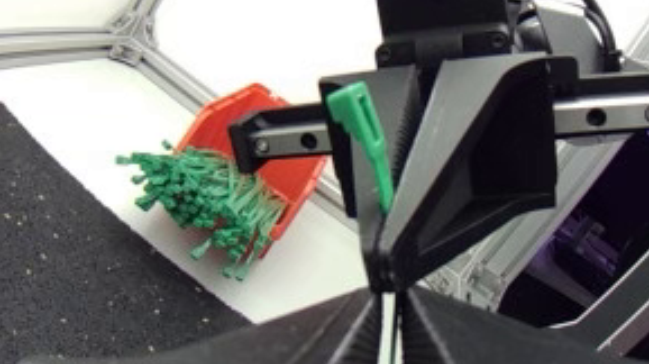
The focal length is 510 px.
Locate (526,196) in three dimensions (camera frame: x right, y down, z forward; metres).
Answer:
(0.061, 0.005, 0.145)

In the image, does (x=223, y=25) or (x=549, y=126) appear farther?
(x=223, y=25)

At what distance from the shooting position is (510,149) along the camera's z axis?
0.144 meters

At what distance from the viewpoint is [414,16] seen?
0.174 m

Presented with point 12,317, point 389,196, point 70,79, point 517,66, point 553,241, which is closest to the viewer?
point 389,196

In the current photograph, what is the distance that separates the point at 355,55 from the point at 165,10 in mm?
349

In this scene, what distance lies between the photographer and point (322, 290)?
1.960 feet

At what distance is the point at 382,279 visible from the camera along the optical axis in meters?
0.093

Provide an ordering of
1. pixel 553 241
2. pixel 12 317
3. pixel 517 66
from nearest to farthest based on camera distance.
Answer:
pixel 517 66 < pixel 12 317 < pixel 553 241

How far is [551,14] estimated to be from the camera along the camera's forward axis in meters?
0.217

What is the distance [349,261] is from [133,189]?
30.9cm

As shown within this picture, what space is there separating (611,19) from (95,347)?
2.573 ft

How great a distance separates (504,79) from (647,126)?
0.185 ft

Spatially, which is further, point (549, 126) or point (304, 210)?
point (304, 210)

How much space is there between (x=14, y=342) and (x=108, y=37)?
599 mm

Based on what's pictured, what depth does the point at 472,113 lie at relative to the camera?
11.7 cm

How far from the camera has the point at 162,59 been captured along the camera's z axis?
82.5cm

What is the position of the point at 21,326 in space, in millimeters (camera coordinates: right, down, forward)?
(-218, 103, 306)

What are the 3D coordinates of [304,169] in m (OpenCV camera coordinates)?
(-0.028, -0.017, 0.693)

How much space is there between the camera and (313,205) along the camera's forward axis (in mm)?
794

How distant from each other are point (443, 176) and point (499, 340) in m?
0.047

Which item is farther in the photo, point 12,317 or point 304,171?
point 304,171

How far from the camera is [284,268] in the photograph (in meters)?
0.596
